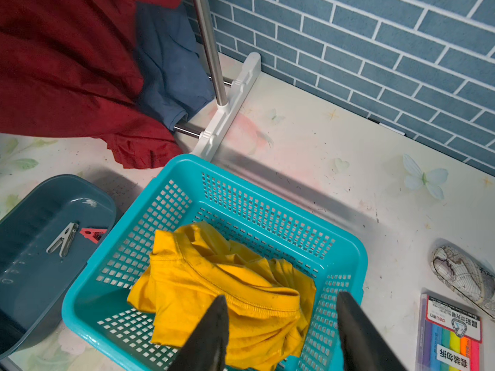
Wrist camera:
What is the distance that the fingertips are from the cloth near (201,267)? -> It measures 27.3 centimetres.
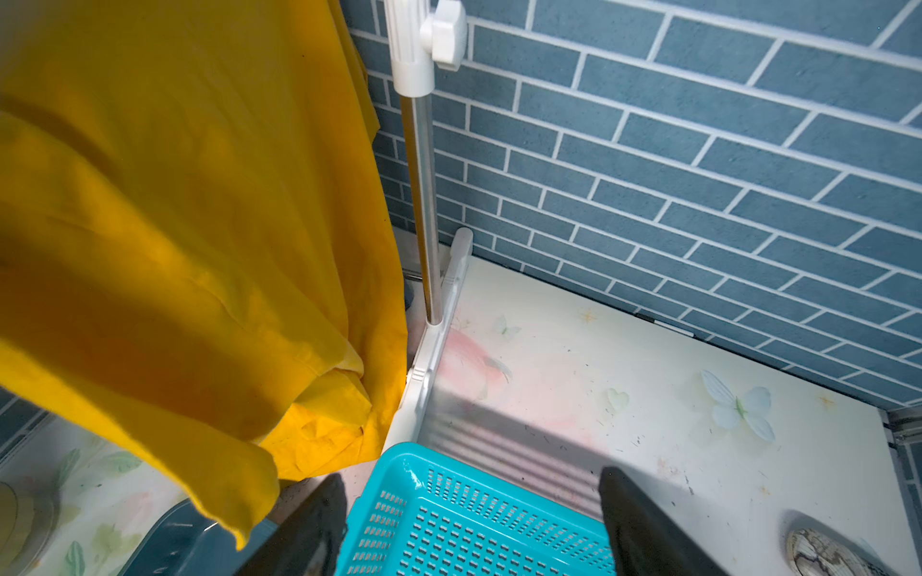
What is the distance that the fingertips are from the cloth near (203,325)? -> It measures 14.5 centimetres.
